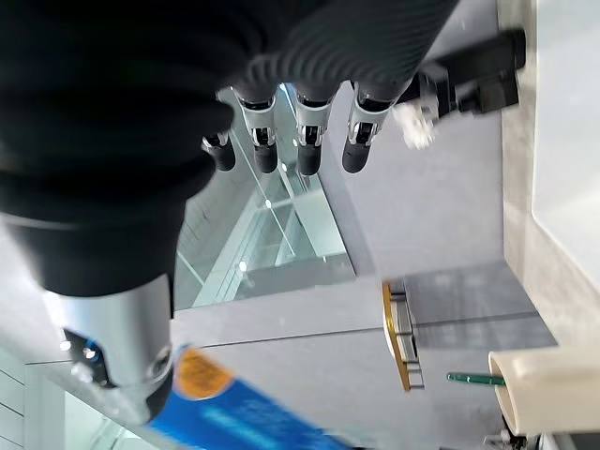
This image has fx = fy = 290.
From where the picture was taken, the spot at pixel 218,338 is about 44.9 inches away.
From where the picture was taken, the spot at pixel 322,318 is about 36.8 inches away.
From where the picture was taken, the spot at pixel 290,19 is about 2.8 inches away.
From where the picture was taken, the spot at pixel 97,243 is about 2.5 inches away.
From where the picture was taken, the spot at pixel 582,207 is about 14.6 inches away.
